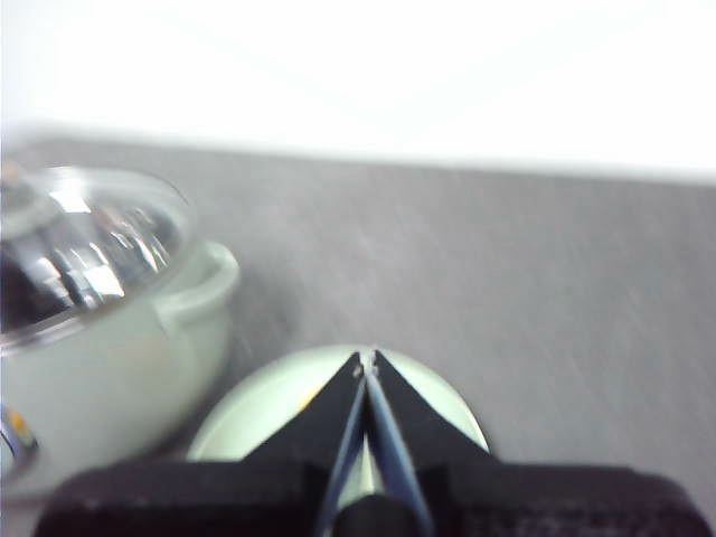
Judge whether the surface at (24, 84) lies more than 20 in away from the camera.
Yes.
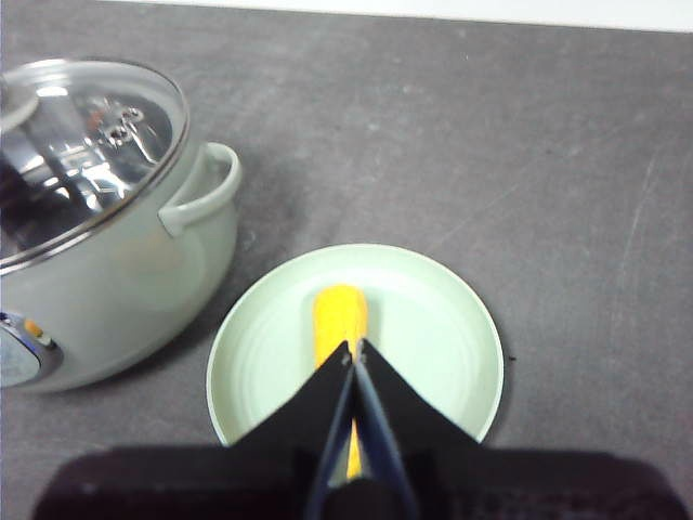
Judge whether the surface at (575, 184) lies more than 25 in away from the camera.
No.
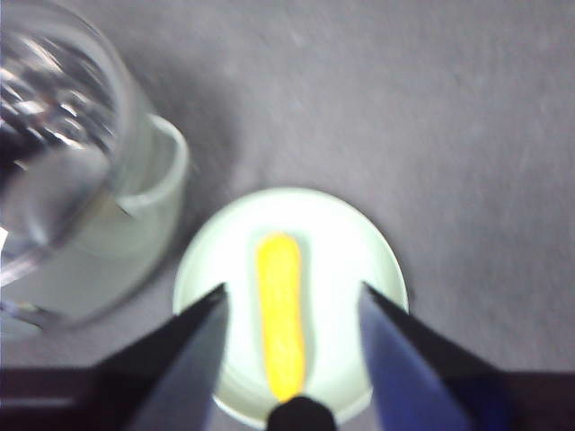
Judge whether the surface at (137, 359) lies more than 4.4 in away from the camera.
No.
